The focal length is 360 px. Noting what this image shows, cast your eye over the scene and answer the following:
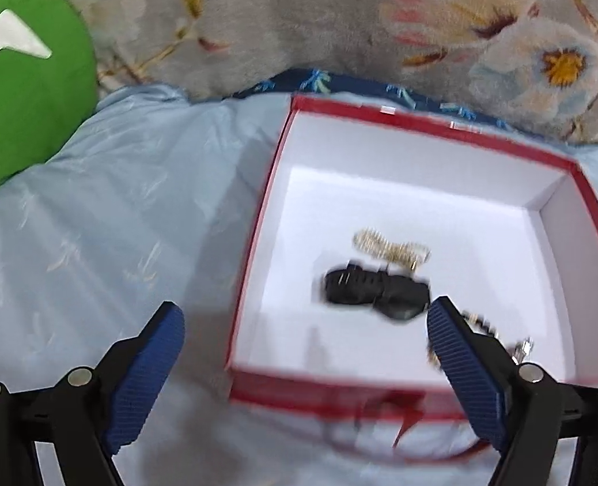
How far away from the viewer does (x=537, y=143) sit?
0.40 metres

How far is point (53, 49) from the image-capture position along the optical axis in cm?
32.3

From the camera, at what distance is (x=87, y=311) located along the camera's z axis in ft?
0.84

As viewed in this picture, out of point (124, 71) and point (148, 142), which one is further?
point (124, 71)

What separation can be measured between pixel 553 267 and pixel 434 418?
0.23 metres

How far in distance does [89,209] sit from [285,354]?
9.49 inches

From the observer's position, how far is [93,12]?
13.26 inches

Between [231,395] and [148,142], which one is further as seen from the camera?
[148,142]

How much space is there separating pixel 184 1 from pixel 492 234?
439 mm

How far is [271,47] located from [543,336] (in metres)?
0.44

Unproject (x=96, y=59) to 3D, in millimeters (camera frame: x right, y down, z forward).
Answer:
(-300, -259, 405)

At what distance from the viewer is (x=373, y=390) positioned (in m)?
0.17

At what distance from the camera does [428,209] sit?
1.181 feet

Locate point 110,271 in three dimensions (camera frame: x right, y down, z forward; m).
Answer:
(-0.167, 0.029, 0.284)

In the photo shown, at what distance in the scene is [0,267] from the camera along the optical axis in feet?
0.86

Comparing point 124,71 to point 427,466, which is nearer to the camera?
point 427,466

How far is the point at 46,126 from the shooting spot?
1.165ft

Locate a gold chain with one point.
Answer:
[390,247]
